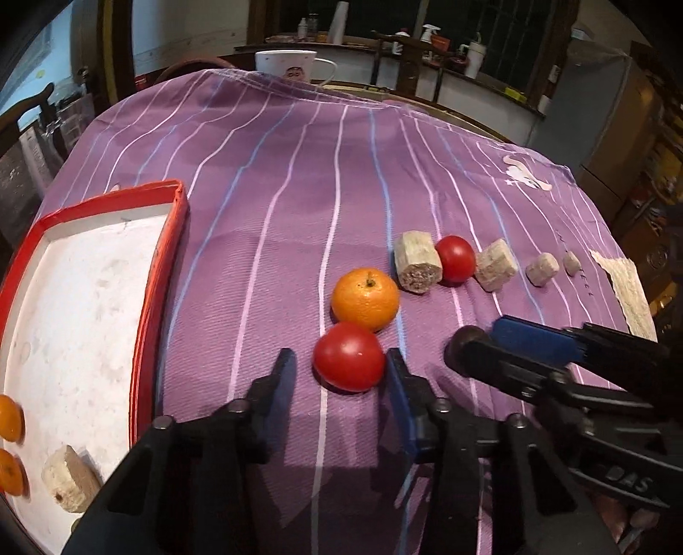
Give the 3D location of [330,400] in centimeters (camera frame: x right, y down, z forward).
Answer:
(-0.5, 5.5, 11.9)

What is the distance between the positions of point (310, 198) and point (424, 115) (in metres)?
0.379

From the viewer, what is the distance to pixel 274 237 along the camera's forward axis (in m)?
0.170

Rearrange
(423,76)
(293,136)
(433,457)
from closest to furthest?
(433,457) → (293,136) → (423,76)

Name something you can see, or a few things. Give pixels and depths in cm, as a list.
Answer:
- purple striped cloth [299,179]: 21.5 cm
- red tray [162,265]: 11.9 cm

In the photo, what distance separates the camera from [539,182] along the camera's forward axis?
33.4 cm

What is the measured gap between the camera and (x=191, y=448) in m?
0.062

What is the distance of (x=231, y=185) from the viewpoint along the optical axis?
0.196 metres

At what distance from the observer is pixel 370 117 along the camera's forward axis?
1.066ft

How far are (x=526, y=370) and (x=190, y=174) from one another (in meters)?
0.278

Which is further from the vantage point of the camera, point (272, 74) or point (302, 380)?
point (272, 74)

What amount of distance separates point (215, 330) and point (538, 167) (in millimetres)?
566

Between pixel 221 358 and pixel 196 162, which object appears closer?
pixel 221 358

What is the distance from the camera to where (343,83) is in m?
0.656

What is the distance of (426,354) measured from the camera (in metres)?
0.140

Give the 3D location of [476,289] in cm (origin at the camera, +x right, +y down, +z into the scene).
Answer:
(9.8, 0.2, 17.1)

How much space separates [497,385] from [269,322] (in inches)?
4.58

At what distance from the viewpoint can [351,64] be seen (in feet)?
3.457
